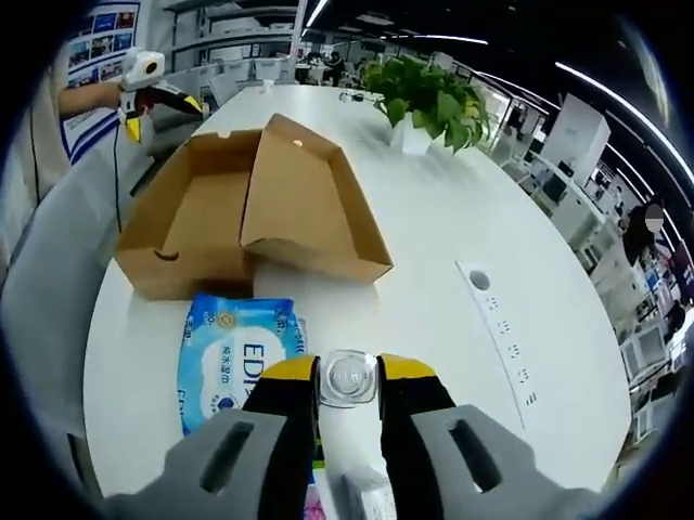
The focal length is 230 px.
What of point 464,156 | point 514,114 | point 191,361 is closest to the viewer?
point 191,361

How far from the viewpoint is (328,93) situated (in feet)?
3.62

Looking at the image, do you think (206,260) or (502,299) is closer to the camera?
(206,260)

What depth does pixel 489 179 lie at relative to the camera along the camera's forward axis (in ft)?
2.10

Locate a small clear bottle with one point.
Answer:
(348, 381)

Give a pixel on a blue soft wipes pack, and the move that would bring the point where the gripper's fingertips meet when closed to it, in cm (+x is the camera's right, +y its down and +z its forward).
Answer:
(233, 358), offset (-10.8, 3.1, 3.4)

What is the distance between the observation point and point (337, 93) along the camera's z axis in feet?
3.79

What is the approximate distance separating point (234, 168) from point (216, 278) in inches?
11.38

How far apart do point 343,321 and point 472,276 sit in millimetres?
222

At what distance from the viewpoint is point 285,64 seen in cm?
157.8

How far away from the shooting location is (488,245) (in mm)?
389

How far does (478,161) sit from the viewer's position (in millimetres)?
738

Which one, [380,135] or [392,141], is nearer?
[392,141]

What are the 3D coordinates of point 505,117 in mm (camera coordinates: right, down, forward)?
(3926, -3452, 3884)

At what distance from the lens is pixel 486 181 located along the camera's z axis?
616mm

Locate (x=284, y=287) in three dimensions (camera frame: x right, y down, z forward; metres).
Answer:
(-0.075, 0.037, 0.261)

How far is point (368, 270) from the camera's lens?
0.791ft

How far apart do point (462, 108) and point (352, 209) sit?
1.331ft

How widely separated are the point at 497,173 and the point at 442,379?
0.82 metres
